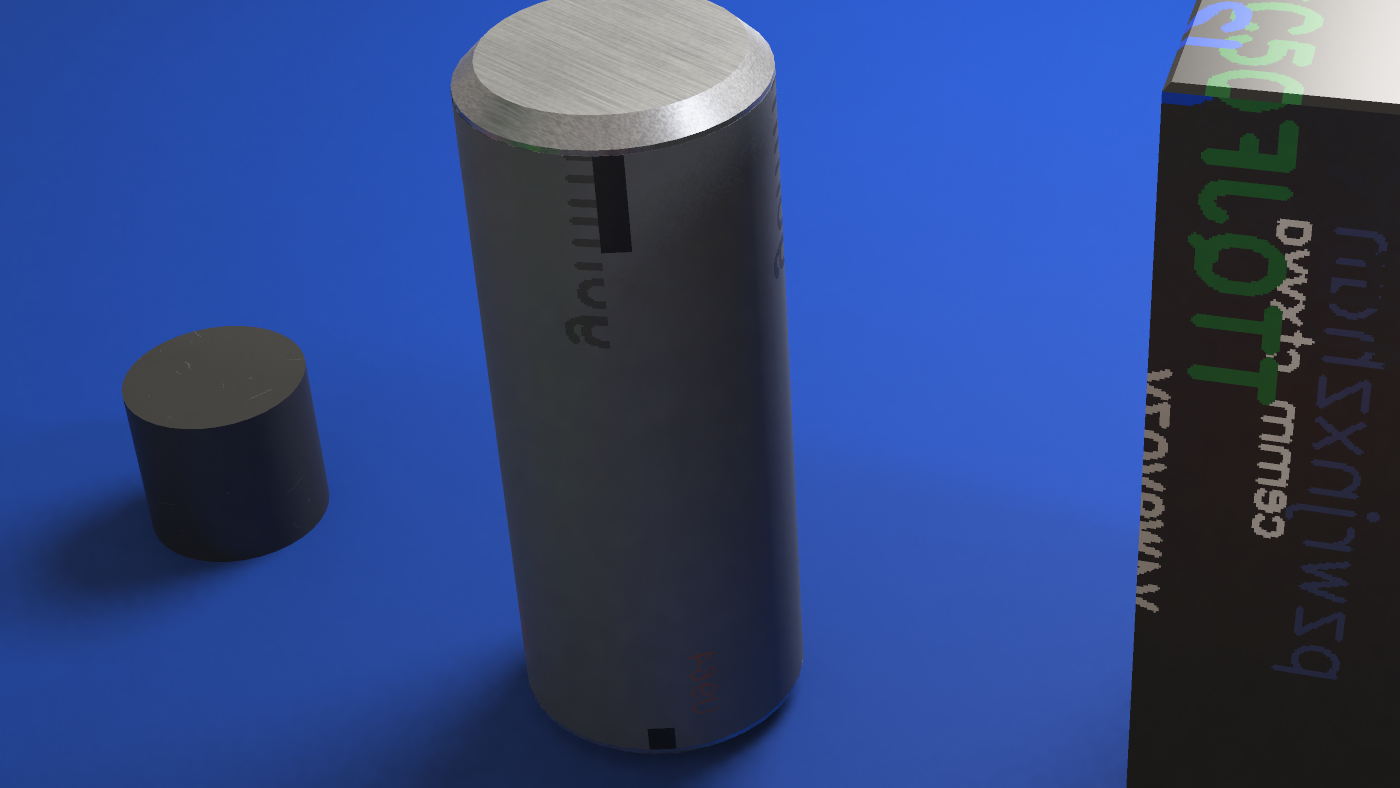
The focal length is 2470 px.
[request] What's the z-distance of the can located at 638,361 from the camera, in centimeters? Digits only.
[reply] 40.4
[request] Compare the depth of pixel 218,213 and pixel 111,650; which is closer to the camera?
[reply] pixel 111,650
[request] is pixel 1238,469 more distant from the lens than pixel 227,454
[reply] no
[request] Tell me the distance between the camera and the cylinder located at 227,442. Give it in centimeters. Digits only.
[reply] 49.8
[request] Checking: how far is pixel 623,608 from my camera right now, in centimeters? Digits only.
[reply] 43.4
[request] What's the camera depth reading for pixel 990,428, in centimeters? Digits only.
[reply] 53.7
